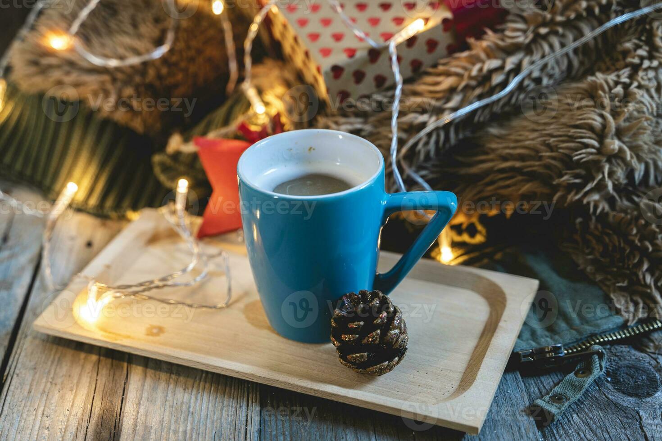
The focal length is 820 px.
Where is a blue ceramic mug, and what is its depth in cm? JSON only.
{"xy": [322, 226], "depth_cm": 43.9}
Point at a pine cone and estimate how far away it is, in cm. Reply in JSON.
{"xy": [369, 332], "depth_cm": 45.0}
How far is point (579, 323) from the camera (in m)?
0.51
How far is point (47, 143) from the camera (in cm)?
66.9
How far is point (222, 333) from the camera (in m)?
0.50
